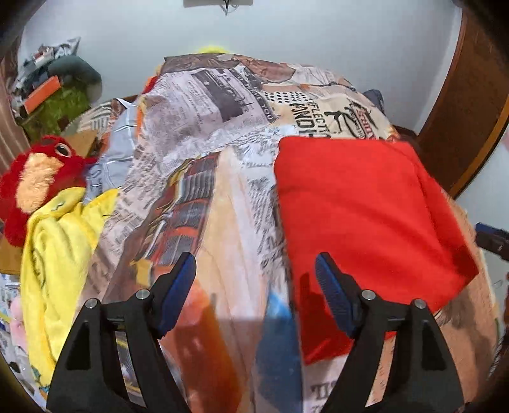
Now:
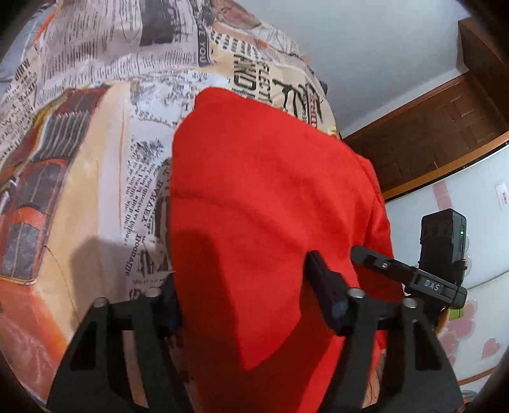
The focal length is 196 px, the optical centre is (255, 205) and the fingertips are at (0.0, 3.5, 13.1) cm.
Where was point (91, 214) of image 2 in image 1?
[232, 225]
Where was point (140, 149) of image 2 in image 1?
[254, 184]
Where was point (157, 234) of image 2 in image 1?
[276, 225]
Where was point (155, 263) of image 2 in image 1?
[277, 241]
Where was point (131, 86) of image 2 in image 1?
[234, 150]
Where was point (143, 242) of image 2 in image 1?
[268, 232]
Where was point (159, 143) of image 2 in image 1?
[265, 177]
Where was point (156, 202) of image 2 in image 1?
[272, 209]
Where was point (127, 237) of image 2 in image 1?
[257, 233]
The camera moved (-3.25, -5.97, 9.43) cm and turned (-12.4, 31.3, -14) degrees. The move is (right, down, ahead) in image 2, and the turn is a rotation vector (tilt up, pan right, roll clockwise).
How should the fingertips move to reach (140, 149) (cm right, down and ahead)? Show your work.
Match in image 1: (254, 184)
Lens distortion: too large to triangulate
Depth by eye ≈ 15.2 cm
Right of the camera ≈ -10.5 cm
Down from the camera ≈ -5.1 cm
From the fingertips = (right, down, depth) − fingertips = (-10.5, -5.1, 15.2) − (0.0, 3.5, 13.1) = (-10.5, -8.6, 2.1) cm
Between the fingers? no
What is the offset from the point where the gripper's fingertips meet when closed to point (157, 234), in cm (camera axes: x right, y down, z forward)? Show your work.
Match in image 1: (276, 225)
Lens distortion: large, but it mostly cancels out here
Without the rotation = (276, 225) rotated by (12.4, -31.3, 14) degrees = (163, 172)
Shift in y = 172 − 234 = -62 px
Pixels from centre = 172 − 205 = -33 px
Depth = (focal length × move down − pixels from centre × move ahead) ÷ shift = (196 × (-5.97) − (-33) × 9.43) ÷ (-62) = (-1170.12 − (-311.19)) ÷ (-62) = -858.93 ÷ (-62) = 13.9 cm
Right of the camera ≈ -7.7 cm
Down from the camera ≈ 2.3 cm
From the fingertips = (right, down, depth) − fingertips = (-7.7, 2.3, 13.9) − (0.0, 3.5, 13.1) = (-7.7, -1.2, 0.8) cm
Between the fingers? no
